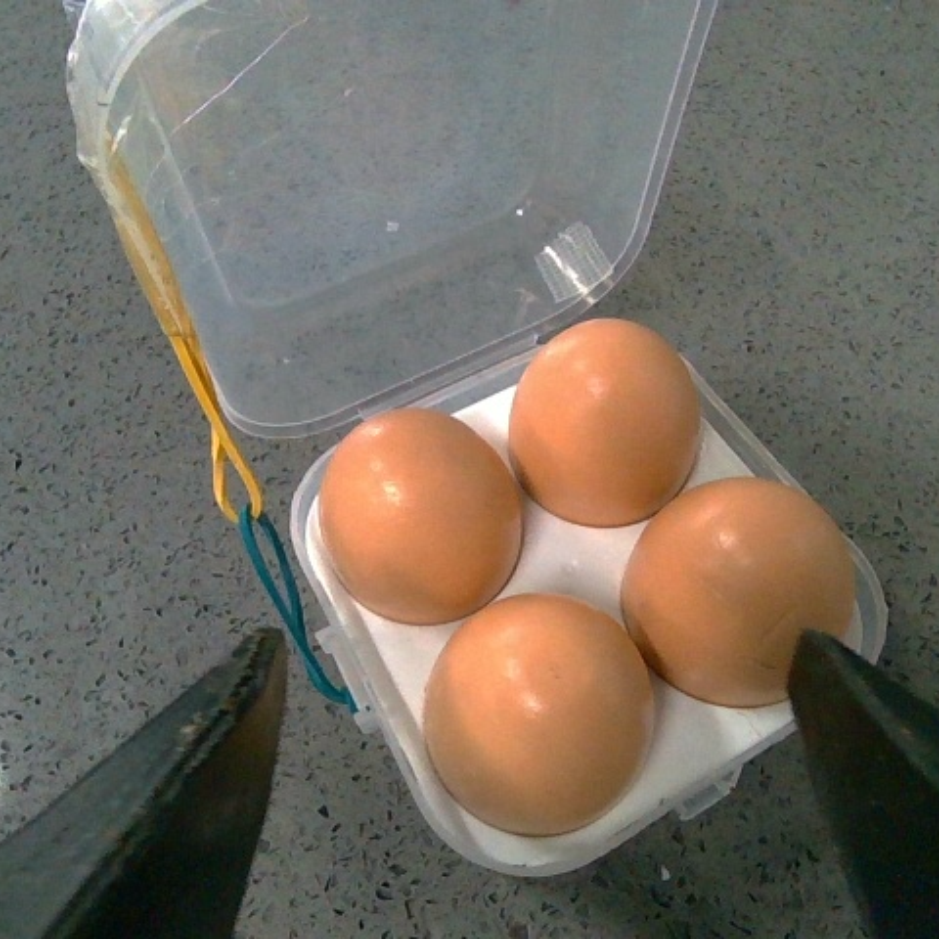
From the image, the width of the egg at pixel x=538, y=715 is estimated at 4.0cm.
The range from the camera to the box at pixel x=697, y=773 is 14.2cm.
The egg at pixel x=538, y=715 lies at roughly 12.7cm from the camera.
